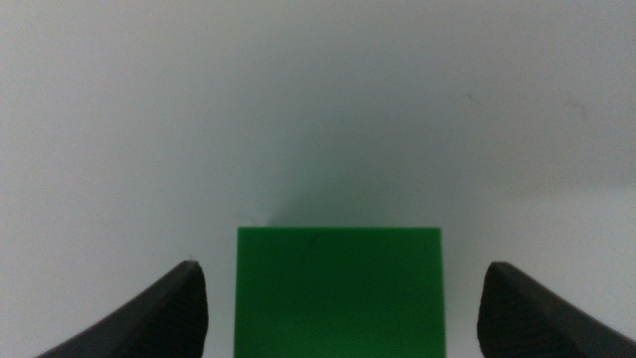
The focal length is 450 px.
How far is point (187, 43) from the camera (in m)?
0.162
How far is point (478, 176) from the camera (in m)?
0.158
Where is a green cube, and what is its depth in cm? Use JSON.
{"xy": [339, 291], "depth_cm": 11.2}
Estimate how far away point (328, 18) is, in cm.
16.4
